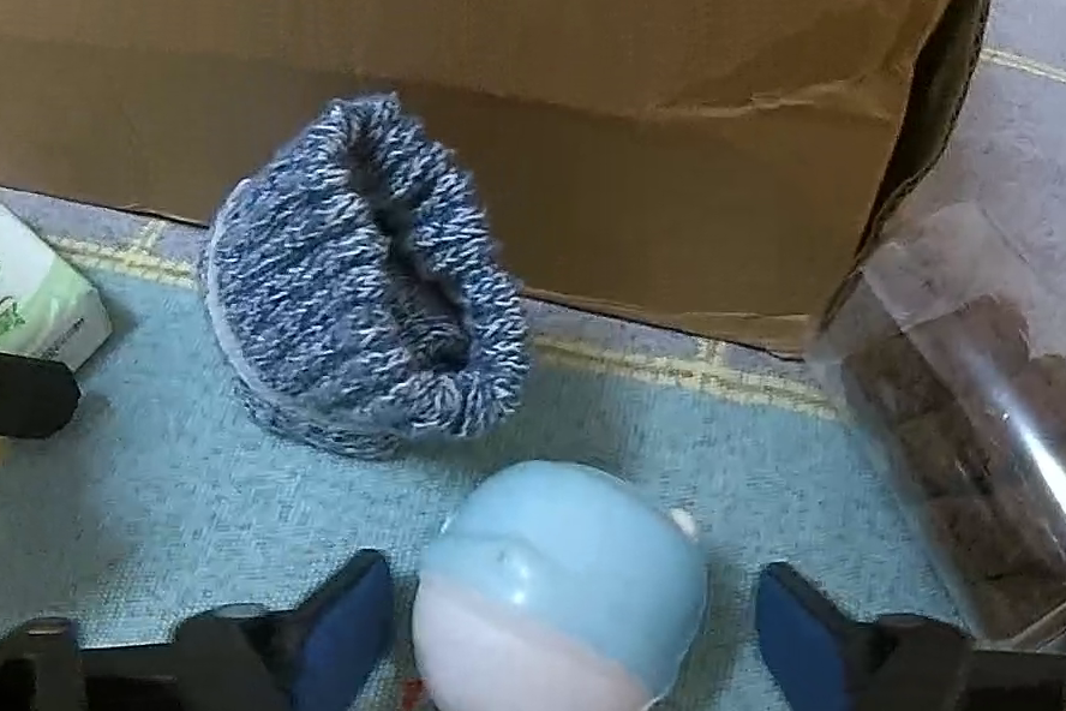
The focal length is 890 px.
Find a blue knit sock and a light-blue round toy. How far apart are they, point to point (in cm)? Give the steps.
Blue knit sock: at (366, 294), depth ≈ 12.3 cm
Light-blue round toy: at (557, 607), depth ≈ 11.8 cm
Offset in the image plane ≈ 5.0 cm
Depth offset = 12.3 - 11.8 = 0.5 cm
Total distance = √(offset in the image plane² + depth offset²) = √(5.0² + 0.5²) = 5.0 cm
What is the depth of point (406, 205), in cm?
13.6
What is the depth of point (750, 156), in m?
0.145
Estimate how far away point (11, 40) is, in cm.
16.0
